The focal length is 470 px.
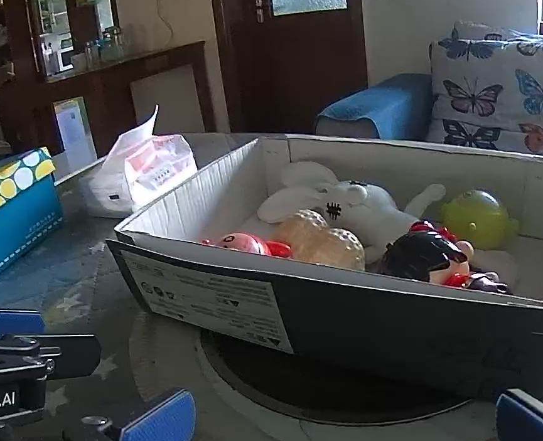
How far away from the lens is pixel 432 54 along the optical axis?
1.588 meters

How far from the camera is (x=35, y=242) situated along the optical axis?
19.68 inches

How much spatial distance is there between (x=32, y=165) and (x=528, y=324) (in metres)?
0.504

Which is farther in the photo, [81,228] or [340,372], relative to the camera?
[81,228]

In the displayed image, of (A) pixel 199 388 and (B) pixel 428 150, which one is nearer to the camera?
(A) pixel 199 388

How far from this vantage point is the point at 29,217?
0.488 meters

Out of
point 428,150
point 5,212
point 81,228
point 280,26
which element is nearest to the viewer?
point 428,150

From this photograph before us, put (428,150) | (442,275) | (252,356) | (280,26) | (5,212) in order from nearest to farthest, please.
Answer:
(442,275) < (252,356) < (428,150) < (5,212) < (280,26)

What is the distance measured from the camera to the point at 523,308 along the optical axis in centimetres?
17.6

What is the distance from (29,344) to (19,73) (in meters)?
4.612

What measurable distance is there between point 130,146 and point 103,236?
4.33 inches

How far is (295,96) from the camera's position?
2.524 meters

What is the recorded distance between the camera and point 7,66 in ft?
12.773

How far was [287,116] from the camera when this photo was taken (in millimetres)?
2601

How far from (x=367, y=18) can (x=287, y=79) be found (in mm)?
667

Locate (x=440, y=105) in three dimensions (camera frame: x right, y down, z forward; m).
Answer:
(0.587, -0.424, 1.564)

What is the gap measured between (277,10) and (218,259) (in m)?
2.582

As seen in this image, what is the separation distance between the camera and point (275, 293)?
24.0cm

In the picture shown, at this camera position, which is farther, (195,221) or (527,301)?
(195,221)

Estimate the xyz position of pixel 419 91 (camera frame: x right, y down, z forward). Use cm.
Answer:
(51.4, -47.3, 157.7)

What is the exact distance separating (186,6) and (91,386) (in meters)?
2.611

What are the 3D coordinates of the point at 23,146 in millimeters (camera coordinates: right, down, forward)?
(-2349, -750, 3939)

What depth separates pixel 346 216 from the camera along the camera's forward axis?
13.36 inches
